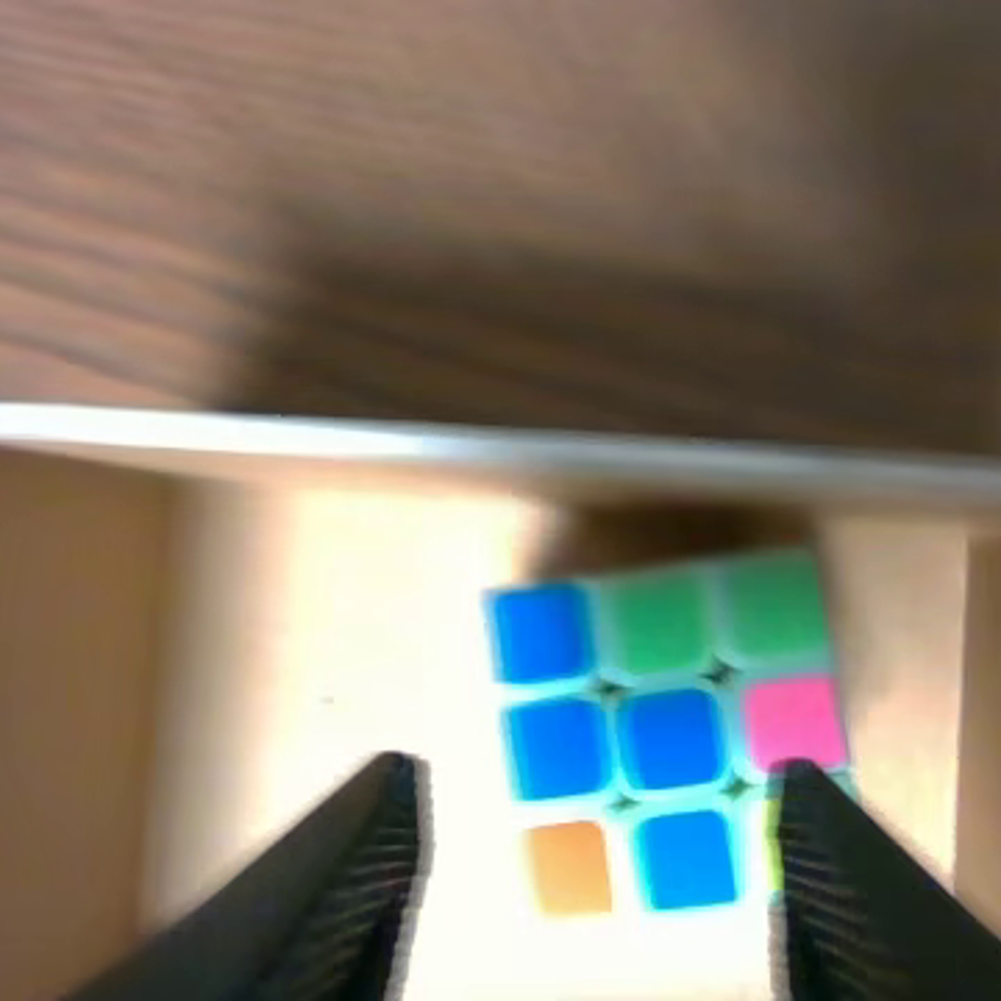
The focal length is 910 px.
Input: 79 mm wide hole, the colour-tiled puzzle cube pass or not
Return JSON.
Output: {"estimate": true}
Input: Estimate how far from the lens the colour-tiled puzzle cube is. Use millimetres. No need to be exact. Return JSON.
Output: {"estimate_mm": 144}
